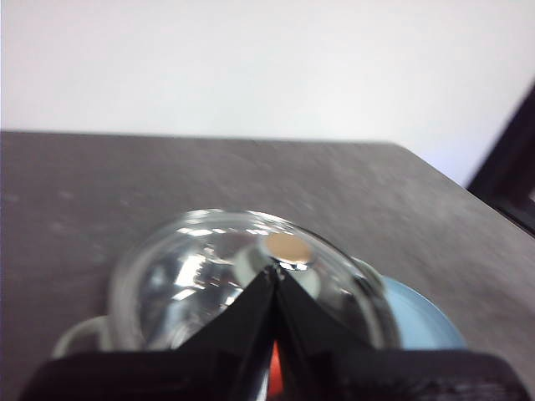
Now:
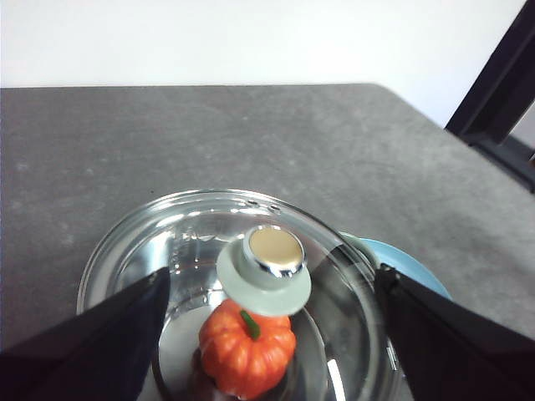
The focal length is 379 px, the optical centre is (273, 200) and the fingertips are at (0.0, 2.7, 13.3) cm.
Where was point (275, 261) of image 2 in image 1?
[287, 258]
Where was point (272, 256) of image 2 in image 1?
[285, 255]
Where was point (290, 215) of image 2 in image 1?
[303, 234]
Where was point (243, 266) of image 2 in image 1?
[258, 264]
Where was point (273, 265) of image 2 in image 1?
[286, 260]
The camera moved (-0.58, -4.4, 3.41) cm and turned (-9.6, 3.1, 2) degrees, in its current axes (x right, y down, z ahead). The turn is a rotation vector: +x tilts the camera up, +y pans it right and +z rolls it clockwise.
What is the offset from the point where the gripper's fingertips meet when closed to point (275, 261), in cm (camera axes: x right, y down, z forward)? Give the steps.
Same point in image 1: (287, 258)
Lens distortion: small
Without the rotation = (287, 258) rotated by (9.6, -3.1, -2) degrees = (267, 194)
Parallax in y = 194 - 261 = -67 px
Pixels from centre = 194 - 200 = -6 px
Depth = (focal length × move down - pixels from centre × move ahead) / parallax = (379 × (-4.4) - (-6) × 3.41) / (-67) = (-1667.6 - (-20.46)) / (-67) = -1647.14 / (-67) = 24.6 cm
Right of the camera = (x - centre x) × depth / focal length = (275 - 273) × 24.6 / 379 = 0.1 cm
Down from the camera = (y - centre y) × depth / focal length = (261 - 200) × 24.6 / 379 = 4.0 cm
From the fingertips = (right, down, depth) - fingertips = (0.1, 4.0, 24.6) - (0.0, 2.7, 13.3) = (0.1, 1.3, 11.3) cm
Between the fingers? no
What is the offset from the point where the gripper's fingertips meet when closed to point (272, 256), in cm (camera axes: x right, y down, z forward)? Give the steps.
Same point in image 1: (285, 255)
Lens distortion: small
Without the rotation = (285, 255) rotated by (9.6, -3.1, -2) degrees = (265, 191)
Parallax in y = 191 - 256 = -65 px
Pixels from centre = 191 - 200 = -9 px
Depth = (focal length × move down - pixels from centre × move ahead) / parallax = (379 × (-4.4) - (-9) × 3.41) / (-65) = (-1667.6 - (-30.69)) / (-65) = -1636.91 / (-65) = 25.2 cm
Right of the camera = (x - centre x) × depth / focal length = (272 - 273) × 25.2 / 379 = -0.1 cm
Down from the camera = (y - centre y) × depth / focal length = (256 - 200) × 25.2 / 379 = 3.7 cm
From the fingertips = (right, down, depth) - fingertips = (-0.1, 3.7, 25.2) - (0.0, 2.7, 13.3) = (-0.1, 1.0, 11.9) cm
Between the fingers? no
